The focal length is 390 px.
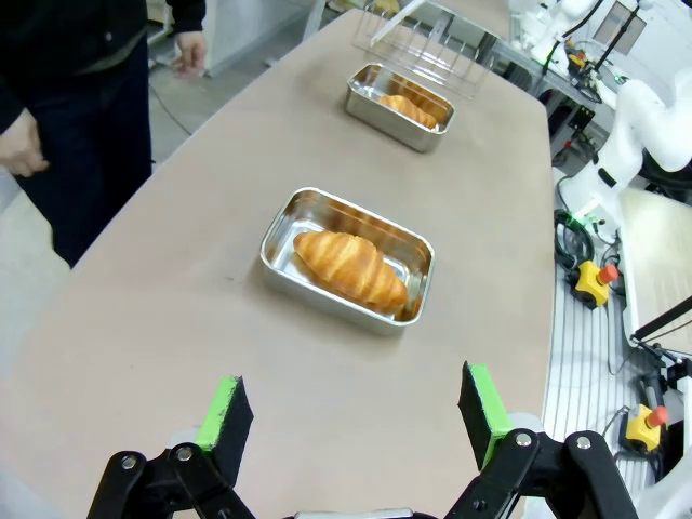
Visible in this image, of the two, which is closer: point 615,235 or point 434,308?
point 434,308

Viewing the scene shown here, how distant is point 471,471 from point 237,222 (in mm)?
411

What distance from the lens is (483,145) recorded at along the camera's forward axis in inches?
28.74

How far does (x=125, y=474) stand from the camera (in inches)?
3.19

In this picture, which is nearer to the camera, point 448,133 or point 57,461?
point 57,461

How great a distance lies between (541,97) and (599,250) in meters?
1.85

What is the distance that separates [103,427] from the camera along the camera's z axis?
0.31m

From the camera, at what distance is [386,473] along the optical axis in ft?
1.21

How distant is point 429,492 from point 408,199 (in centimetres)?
40.4

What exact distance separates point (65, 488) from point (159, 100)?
1972 mm

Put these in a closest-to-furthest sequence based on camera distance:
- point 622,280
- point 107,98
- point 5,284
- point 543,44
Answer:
1. point 107,98
2. point 622,280
3. point 5,284
4. point 543,44

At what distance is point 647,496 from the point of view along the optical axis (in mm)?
550

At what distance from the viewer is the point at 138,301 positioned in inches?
15.16

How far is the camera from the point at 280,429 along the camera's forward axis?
0.36 metres

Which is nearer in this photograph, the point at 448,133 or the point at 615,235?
the point at 448,133

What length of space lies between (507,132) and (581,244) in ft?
1.14

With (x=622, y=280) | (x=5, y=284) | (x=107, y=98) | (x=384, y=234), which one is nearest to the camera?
(x=384, y=234)

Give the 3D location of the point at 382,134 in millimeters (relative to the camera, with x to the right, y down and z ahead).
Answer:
(62, -224, 645)

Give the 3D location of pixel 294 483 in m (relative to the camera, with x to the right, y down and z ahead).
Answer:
(-0.050, 0.212, 0.338)

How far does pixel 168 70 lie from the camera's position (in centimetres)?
189.6

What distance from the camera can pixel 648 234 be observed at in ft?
3.12

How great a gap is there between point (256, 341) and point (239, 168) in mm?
249

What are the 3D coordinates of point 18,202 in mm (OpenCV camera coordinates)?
(-1388, -265, 1235)
